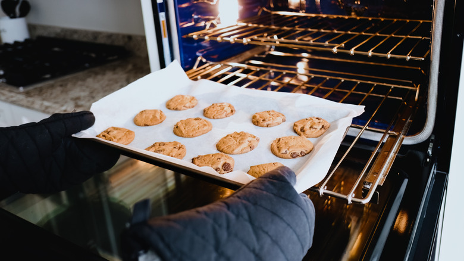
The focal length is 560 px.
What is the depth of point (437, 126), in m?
0.867
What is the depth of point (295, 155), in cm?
87.1
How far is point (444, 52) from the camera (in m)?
0.825
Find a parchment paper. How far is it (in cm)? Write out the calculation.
Pixel: (241, 121)
Endpoints: (93, 104), (341, 137)
Apparent size = √((341 - 93)² + (137 - 104)²) = 250 px
Actual size ≈ 44.5 cm
Depth = focal length × actual size / apparent size = 560 × 44.5 / 250 = 99.7 cm
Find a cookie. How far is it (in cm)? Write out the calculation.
Pixel: (215, 162)
Endpoints: (191, 159), (233, 164)
Apparent size = √((233 - 191)² + (164 - 159)²) = 42 px
Actual size ≈ 6.6 cm
Depth = focal length × actual size / apparent size = 560 × 6.6 / 42 = 88.0 cm
